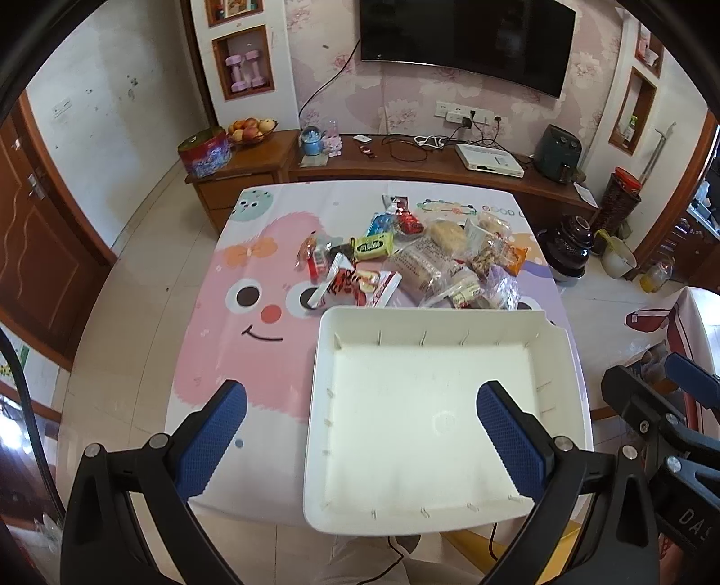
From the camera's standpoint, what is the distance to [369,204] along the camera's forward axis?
541 millimetres

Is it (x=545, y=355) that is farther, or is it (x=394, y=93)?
(x=394, y=93)

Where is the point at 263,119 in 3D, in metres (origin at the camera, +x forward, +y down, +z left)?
(1.081, -0.913, 0.464)

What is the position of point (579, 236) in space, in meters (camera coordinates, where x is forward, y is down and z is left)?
(1.024, -0.341, -1.108)

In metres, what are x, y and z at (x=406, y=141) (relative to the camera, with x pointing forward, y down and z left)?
(1.304, -0.894, -0.261)

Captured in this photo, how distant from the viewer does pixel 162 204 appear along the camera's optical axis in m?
1.739

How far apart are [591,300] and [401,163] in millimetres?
1299

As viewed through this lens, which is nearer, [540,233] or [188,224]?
[540,233]

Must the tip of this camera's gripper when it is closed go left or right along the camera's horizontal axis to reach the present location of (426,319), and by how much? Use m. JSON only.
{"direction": "right", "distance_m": 0.082}

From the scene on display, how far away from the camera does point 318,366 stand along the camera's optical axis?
0.932 ft

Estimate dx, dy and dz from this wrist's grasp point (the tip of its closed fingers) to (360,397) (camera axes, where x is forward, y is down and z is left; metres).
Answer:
(0.209, 0.082, -0.003)

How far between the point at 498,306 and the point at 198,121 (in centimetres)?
315.3

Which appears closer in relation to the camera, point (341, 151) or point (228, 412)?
point (228, 412)

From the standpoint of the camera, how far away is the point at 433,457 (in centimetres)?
29.5

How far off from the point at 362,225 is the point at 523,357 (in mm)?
364

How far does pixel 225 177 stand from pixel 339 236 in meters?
0.891

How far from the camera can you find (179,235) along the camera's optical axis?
4.953 feet

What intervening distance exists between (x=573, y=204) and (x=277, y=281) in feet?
5.133

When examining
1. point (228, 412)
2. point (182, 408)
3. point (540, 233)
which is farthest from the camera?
point (540, 233)

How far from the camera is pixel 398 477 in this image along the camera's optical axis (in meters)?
0.285

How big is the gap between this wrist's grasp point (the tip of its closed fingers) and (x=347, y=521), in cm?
21.3

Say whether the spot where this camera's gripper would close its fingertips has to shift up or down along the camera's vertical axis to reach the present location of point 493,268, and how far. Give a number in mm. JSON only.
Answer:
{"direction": "up", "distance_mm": 93}

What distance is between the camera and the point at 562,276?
1.165 m

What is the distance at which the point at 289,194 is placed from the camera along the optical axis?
57.2 centimetres

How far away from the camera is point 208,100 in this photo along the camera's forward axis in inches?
75.10

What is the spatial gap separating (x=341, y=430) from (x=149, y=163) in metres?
2.583

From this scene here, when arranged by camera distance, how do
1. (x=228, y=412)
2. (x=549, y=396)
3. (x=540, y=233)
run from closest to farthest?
(x=228, y=412) < (x=549, y=396) < (x=540, y=233)
